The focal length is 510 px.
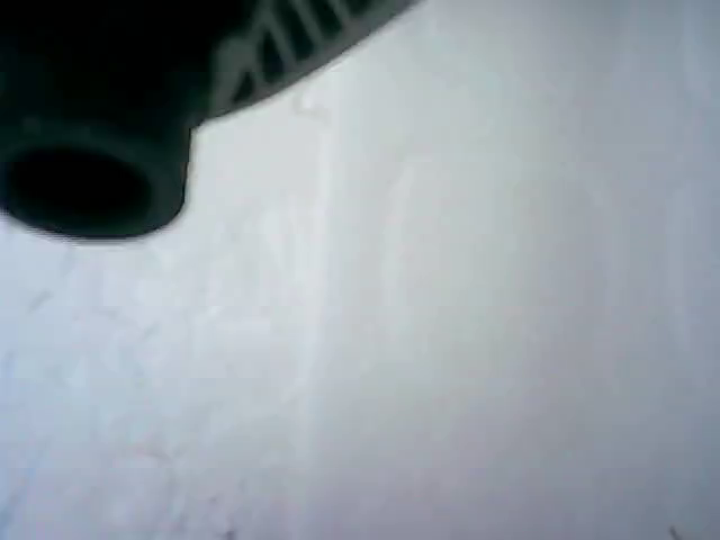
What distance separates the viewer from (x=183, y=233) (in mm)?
247

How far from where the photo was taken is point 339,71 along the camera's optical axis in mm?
237

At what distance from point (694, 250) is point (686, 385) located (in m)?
0.068

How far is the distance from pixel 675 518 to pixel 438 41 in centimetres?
27.0

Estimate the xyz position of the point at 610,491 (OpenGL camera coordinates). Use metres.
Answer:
(0.123, -0.114, -0.264)

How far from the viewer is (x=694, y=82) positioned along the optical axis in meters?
0.237

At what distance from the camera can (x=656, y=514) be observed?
26.5cm

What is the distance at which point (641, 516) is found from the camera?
0.265 metres

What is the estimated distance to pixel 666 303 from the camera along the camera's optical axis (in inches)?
9.87

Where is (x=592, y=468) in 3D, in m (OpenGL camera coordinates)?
(0.113, -0.102, -0.262)

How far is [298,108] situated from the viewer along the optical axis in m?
0.239

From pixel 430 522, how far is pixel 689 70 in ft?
0.836

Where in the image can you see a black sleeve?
(91, 169)

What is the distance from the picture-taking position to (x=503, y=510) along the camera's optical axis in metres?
0.265

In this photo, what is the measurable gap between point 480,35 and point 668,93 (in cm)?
9.2
